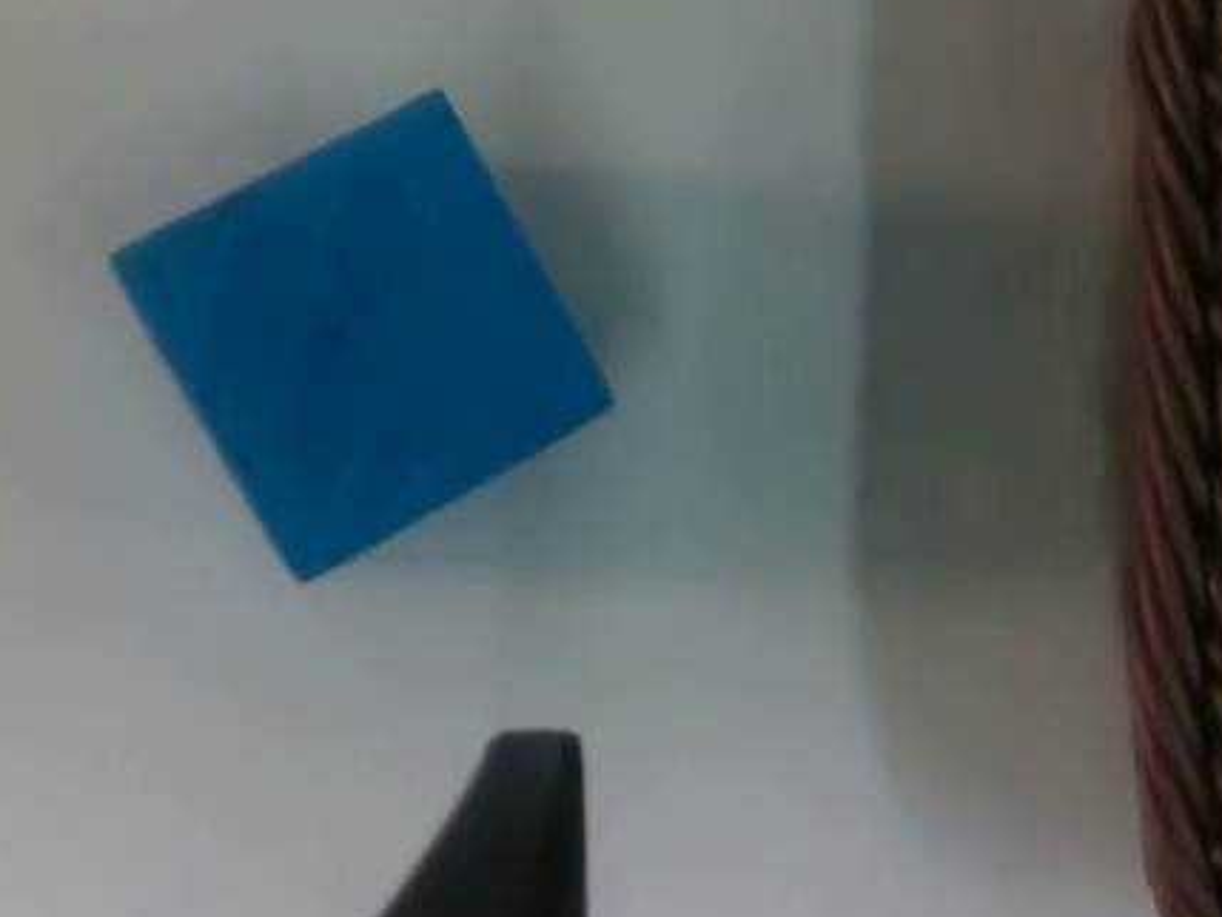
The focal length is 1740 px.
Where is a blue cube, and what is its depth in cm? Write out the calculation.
Location: (360, 328)
Edges: (272, 171), (460, 497)
Size in the image = sqrt((460 - 272)^2 + (497 - 171)^2) = 376 px
Physical size: about 5.0 cm
Depth = focal length * physical size / size in the image = 1740 * 5.0 / 376 = 23.1 cm
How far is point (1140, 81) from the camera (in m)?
0.249
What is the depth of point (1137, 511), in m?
0.244
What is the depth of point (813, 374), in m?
0.293
